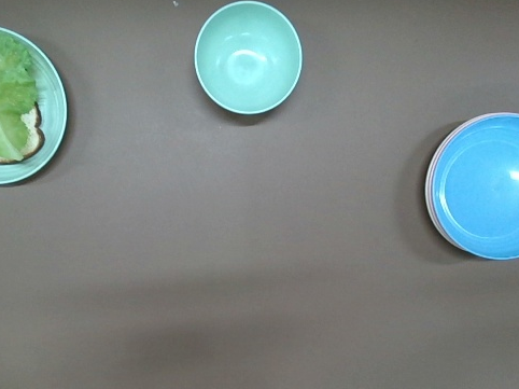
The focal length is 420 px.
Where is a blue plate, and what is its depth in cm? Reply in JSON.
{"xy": [491, 181], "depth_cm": 59.1}
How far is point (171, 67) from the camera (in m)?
0.56
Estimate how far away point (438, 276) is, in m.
0.62
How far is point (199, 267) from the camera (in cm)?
60.6
